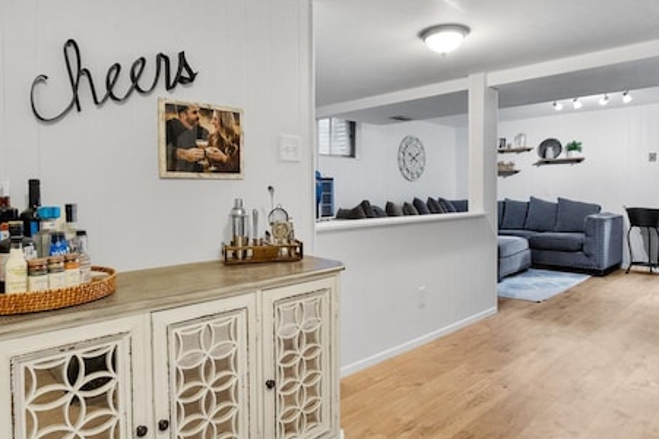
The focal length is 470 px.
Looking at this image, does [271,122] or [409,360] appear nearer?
[271,122]

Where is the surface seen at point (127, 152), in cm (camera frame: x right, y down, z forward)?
(-77, -25, 175)

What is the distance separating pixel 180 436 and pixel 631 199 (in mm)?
6915

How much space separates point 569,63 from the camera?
11.9ft

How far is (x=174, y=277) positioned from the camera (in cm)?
169

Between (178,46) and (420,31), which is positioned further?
(420,31)

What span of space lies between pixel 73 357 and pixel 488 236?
11.8 feet

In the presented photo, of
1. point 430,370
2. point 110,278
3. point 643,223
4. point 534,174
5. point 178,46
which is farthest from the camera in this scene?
point 534,174

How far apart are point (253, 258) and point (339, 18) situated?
1596 mm

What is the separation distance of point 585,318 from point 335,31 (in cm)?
318

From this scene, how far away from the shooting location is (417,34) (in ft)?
9.97

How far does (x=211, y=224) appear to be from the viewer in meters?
2.03

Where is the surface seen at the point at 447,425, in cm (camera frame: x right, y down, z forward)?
(56, 98, 231)

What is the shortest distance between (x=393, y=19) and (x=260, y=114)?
1154mm

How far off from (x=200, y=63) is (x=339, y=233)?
4.12 feet

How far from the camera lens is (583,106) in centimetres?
654

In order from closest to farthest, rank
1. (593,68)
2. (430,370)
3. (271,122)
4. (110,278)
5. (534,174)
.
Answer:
(110,278)
(271,122)
(430,370)
(593,68)
(534,174)

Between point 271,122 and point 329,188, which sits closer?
point 271,122

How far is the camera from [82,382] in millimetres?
1273

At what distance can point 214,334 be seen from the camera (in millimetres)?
1548

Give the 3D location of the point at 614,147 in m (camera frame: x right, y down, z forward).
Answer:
(3.98, -1.02, 6.68)

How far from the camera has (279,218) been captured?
7.16 ft

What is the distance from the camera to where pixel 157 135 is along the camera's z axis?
1.83 meters
